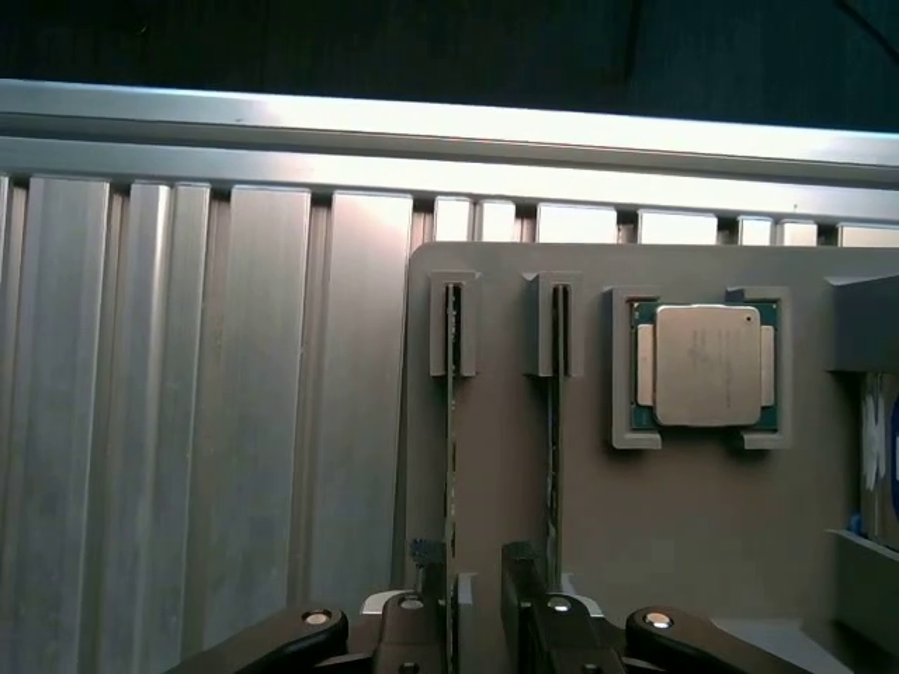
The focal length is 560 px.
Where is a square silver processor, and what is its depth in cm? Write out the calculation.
Position in the image: (707, 343)
Edges: (708, 305), (708, 426)
Span in pixels = 426 - 305 = 121 px
Physical span ≈ 4.2 cm
Depth = focal length * physical span / span in pixels = 560 * 4.2 / 121 = 19.4 cm
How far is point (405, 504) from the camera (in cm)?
21.1
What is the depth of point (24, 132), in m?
0.216
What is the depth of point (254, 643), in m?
0.082
